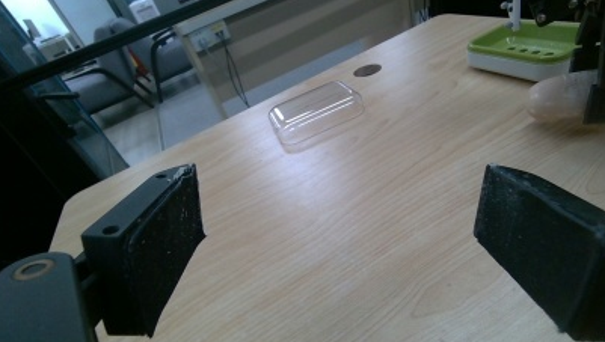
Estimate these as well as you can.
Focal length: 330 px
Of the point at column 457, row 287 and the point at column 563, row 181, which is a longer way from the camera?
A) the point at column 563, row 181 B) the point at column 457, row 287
A)

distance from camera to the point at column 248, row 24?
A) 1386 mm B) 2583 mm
A)

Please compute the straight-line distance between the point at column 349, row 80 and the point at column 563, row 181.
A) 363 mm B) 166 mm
A)

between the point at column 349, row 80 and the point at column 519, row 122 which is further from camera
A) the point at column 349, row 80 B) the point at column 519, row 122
A)

